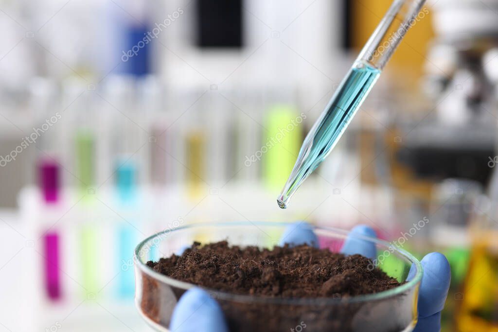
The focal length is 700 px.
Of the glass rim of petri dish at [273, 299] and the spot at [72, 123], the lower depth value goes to the glass rim of petri dish at [273, 299].
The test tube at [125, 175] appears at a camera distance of 476 mm.
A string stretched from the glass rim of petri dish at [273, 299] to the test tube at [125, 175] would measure 283 mm.
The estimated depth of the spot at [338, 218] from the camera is 502 mm.
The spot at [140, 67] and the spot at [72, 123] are 144 mm apart.
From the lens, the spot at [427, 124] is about 582 mm away.
